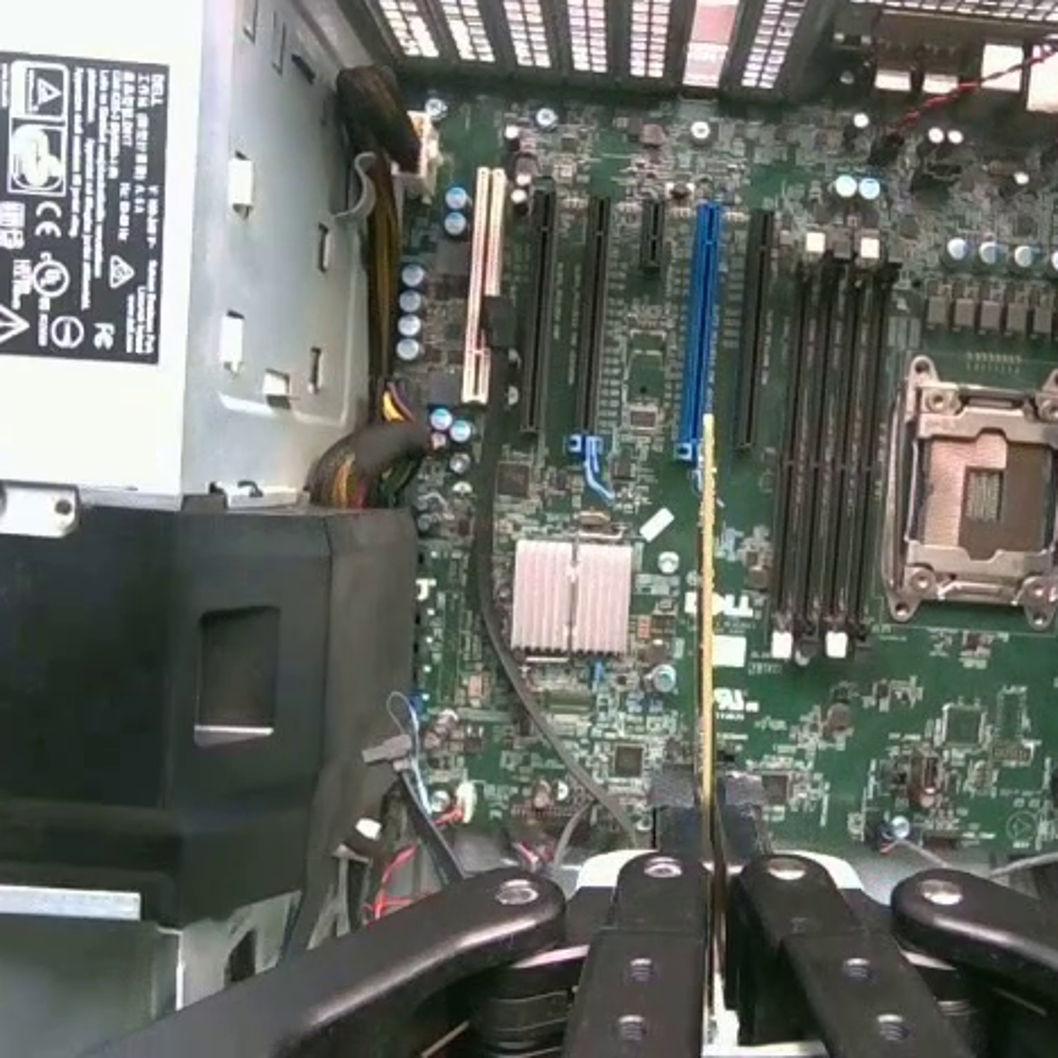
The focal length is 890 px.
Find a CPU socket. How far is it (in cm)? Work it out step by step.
Pixel: (982, 503)
Opposite edges: (975, 603), (989, 391)
Apparent span = sqrt((989 - 975)^2 + (603 - 391)^2) = 212 px
Actual span: about 8.3 cm
Depth = focal length * actual span / apparent span = 890 * 8.3 / 212 = 34.8 cm
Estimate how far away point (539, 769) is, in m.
0.35
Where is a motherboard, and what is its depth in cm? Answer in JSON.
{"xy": [896, 310], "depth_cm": 34.5}
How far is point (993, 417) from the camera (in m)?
0.34
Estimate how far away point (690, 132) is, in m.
0.34
